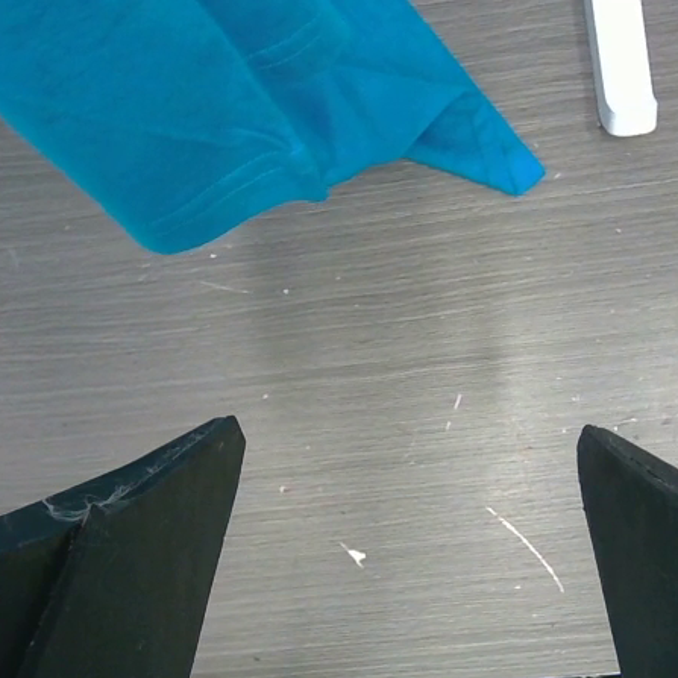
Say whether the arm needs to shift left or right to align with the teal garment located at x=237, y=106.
Left for the teal garment located at x=237, y=106.

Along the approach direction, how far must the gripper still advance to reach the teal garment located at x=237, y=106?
The teal garment located at x=237, y=106: 2.6 inches.

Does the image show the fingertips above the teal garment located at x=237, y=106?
No.

